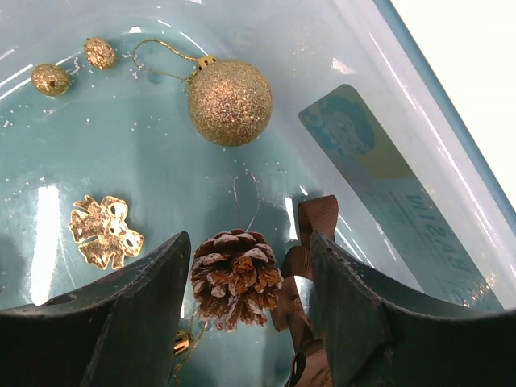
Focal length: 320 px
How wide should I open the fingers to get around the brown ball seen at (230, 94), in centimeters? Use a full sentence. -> Measured across, the brown ball seen at (230, 94) comes to 3.5 centimeters.
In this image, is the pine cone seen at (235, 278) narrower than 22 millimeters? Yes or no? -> No.
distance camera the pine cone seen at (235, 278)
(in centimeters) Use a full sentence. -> The pine cone seen at (235, 278) sits 13.5 centimeters from the camera.
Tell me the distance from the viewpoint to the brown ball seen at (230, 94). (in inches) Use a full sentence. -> The brown ball seen at (230, 94) is at a depth of 4.9 inches.
